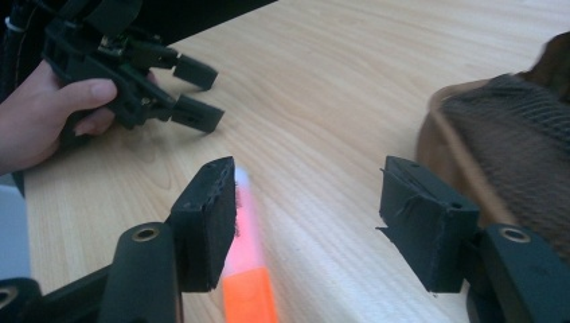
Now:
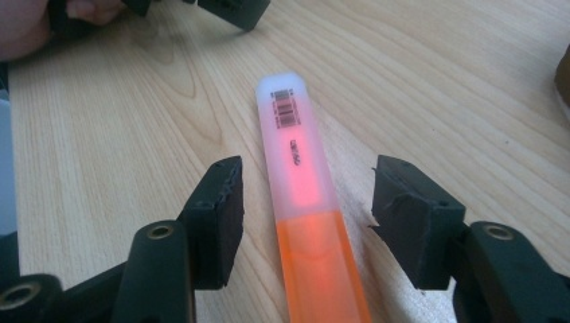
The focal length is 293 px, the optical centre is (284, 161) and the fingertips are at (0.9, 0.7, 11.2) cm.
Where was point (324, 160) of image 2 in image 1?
[258, 234]
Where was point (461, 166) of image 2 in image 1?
[354, 227]
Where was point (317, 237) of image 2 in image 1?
[248, 286]
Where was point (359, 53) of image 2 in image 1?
[290, 145]
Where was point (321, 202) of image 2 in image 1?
[253, 262]
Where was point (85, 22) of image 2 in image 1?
[87, 135]
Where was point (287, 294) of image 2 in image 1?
out of view
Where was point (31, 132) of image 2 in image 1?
[43, 225]
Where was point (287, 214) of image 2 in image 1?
[228, 272]
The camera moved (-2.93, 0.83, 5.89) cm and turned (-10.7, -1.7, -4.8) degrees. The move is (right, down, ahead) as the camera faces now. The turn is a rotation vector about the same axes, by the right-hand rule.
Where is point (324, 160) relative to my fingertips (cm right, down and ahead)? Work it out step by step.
Same point in image 1: (258, 234)
Lens distortion: small
Without the rotation = (258, 234) rotated by (10.7, 1.7, 4.8) degrees = (264, 176)
Parallax in x = 264 - 324 = -60 px
Pixels from centre = 264 - 284 = -20 px
Depth = (focal length * move right - pixels from centre * move ahead) / parallax = (293 * (-2.93) - (-20) * 5.89) / (-60) = (-858.49 - (-117.8)) / (-60) = -740.69 / (-60) = 12.3 cm
Right of the camera = (x - centre x) * depth / focal length = (324 - 284) * 12.3 / 293 = 1.7 cm
Down from the camera = (y - centre y) * depth / focal length = (160 - 161) * 12.3 / 293 = 0.0 cm
From the fingertips = (right, down, depth) - fingertips = (1.7, 0.0, 12.3) - (0.9, 0.7, 11.2) = (0.8, -0.7, 1.1) cm
Is that point where the fingertips would close? maybe
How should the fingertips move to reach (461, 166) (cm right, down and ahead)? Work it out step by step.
Same point in image 1: (354, 227)
Lens distortion: small
Without the rotation = (354, 227) rotated by (10.7, 1.7, 4.8) degrees = (358, 177)
Parallax in x = 358 - 461 = -103 px
Pixels from centre = 358 - 284 = 74 px
Depth = (focal length * move right - pixels from centre * move ahead) / parallax = (293 * (-2.93) - 74 * 5.89) / (-103) = (-858.49 - 435.86) / (-103) = -1294.35 / (-103) = 12.6 cm
Right of the camera = (x - centre x) * depth / focal length = (461 - 284) * 12.6 / 293 = 7.6 cm
Down from the camera = (y - centre y) * depth / focal length = (166 - 161) * 12.6 / 293 = 0.2 cm
From the fingertips = (right, down, depth) - fingertips = (7.6, 0.2, 12.6) - (0.9, 0.7, 11.2) = (6.7, -0.5, 1.4) cm
Is that point where the fingertips would close? no
